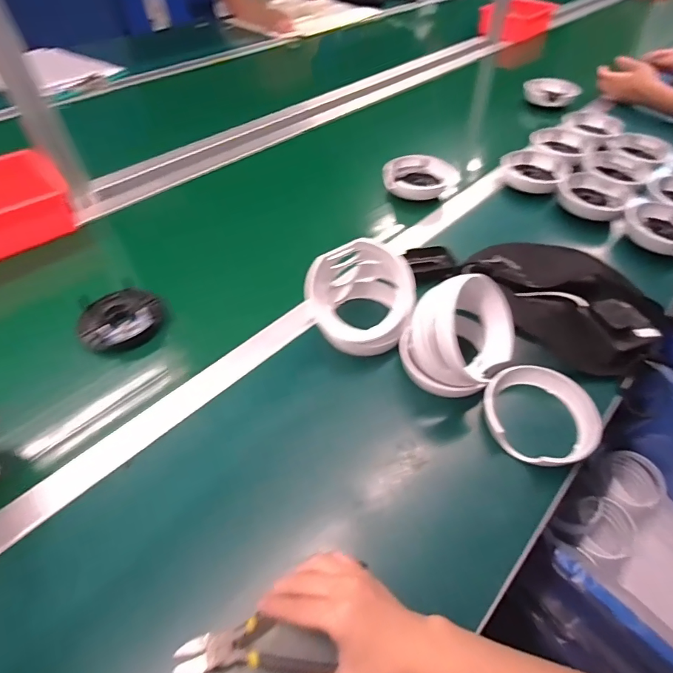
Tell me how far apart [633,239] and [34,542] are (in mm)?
892

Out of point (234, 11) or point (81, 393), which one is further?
point (234, 11)

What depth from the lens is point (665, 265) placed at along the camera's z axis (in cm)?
69.8

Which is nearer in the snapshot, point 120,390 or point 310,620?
point 310,620

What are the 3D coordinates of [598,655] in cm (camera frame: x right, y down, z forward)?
(33.7, 40.8, 52.0)

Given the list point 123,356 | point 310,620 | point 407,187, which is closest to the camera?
point 310,620

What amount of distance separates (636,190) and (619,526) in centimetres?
61.8

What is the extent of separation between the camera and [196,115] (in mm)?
2240

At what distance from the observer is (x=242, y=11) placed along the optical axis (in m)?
1.56

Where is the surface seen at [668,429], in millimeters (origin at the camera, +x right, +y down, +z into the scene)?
(597, 166, 719)

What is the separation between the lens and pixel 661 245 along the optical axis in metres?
0.63

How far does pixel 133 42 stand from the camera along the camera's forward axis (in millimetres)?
2121

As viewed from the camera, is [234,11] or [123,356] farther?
[234,11]

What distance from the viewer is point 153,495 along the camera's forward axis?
46.5 cm

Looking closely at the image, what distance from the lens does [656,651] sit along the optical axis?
0.47 meters

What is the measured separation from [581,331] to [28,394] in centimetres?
71.2

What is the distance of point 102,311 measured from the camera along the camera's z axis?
22.33 inches

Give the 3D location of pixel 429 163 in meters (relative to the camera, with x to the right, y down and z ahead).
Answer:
(0.181, -0.335, 0.792)

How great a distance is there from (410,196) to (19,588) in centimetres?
73.3

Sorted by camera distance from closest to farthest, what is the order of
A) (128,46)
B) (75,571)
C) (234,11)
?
(75,571)
(234,11)
(128,46)

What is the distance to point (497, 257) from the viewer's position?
59.0 cm

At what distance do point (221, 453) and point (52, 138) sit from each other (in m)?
0.57

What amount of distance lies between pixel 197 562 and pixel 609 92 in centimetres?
139.6
